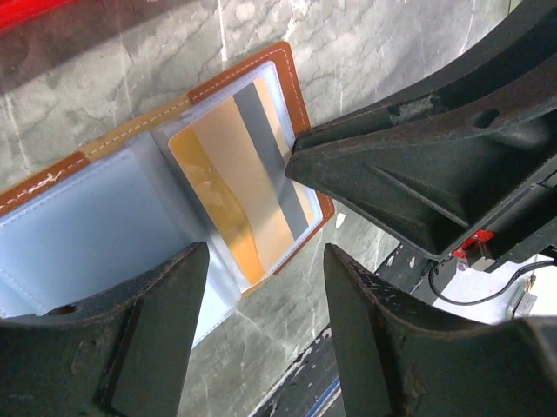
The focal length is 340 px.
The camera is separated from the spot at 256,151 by 6.3 inches.
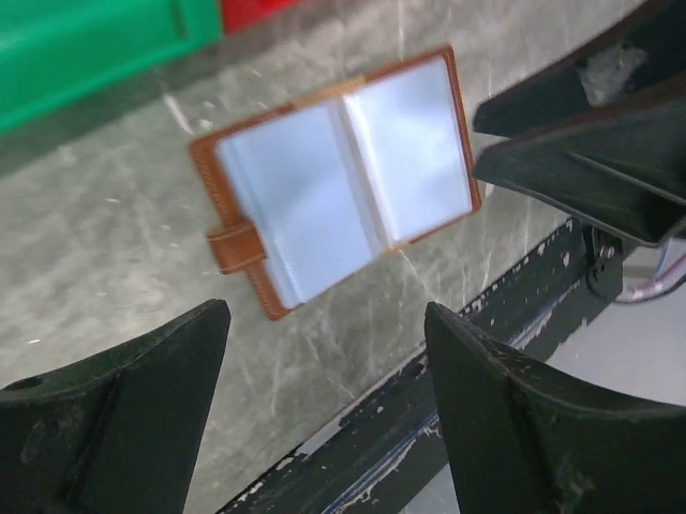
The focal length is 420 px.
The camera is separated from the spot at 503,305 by 13.5 inches.
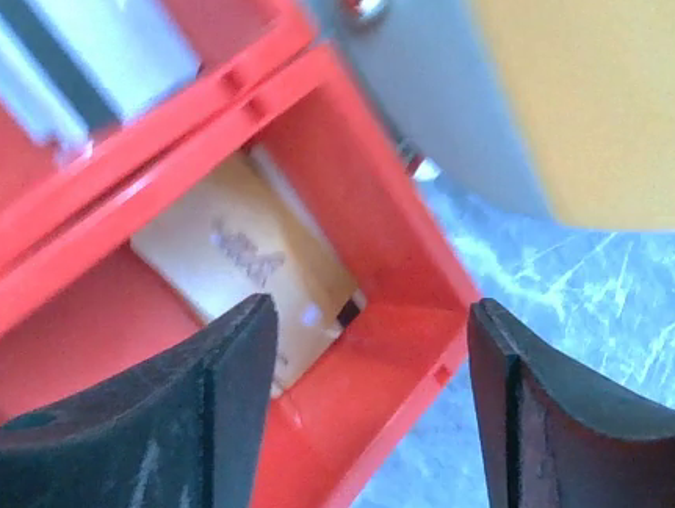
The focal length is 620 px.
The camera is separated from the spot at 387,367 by 9.2 inches.
